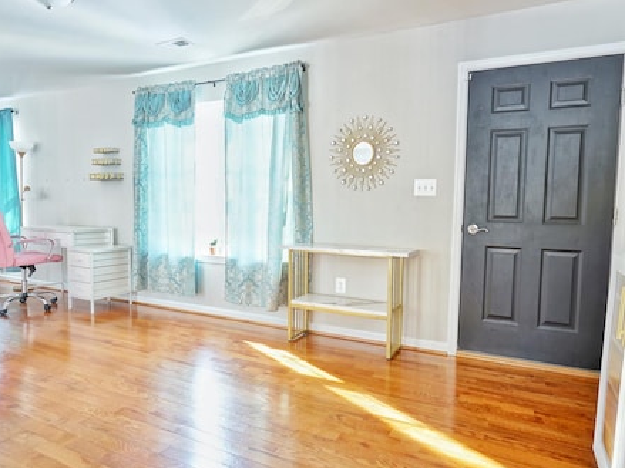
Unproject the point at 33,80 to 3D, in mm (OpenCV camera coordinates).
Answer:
(-2986, -1653, 4522)

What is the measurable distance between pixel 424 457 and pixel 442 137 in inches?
81.1

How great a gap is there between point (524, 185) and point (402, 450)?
184cm

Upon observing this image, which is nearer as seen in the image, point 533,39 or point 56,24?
point 533,39

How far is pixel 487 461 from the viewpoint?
67.2 inches

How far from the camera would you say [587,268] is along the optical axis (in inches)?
99.1

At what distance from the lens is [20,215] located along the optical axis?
17.5 feet

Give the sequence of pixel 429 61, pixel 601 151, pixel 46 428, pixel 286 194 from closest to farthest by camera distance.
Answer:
pixel 46 428
pixel 601 151
pixel 429 61
pixel 286 194

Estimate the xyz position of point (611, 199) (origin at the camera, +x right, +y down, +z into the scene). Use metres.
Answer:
(1.84, -0.21, 2.43)

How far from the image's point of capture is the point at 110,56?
3.73 meters

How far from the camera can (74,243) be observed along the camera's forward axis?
4246mm

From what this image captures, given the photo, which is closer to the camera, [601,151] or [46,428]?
[46,428]

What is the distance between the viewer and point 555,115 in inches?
100

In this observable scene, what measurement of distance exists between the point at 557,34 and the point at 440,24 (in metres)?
0.75

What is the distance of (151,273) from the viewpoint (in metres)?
4.23

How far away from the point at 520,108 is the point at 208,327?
117 inches

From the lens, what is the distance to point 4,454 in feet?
5.90

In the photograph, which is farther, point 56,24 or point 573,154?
point 56,24

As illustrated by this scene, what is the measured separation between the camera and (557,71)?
8.32ft

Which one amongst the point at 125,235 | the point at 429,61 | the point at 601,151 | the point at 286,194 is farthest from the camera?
the point at 125,235

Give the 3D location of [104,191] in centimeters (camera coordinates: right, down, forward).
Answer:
(-231, -48, 467)

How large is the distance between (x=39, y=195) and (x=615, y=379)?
5997mm

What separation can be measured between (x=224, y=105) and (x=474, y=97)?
2.15 meters
